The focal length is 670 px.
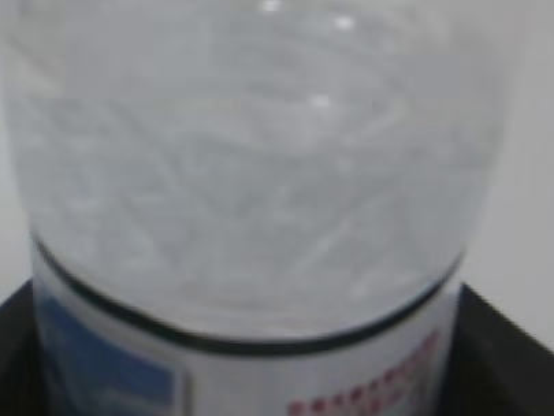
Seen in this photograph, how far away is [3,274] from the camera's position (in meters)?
0.389

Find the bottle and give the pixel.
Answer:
[241, 385]

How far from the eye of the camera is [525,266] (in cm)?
41.8

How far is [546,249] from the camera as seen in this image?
408mm

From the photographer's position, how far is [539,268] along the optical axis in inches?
16.29

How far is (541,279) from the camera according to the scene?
416 mm
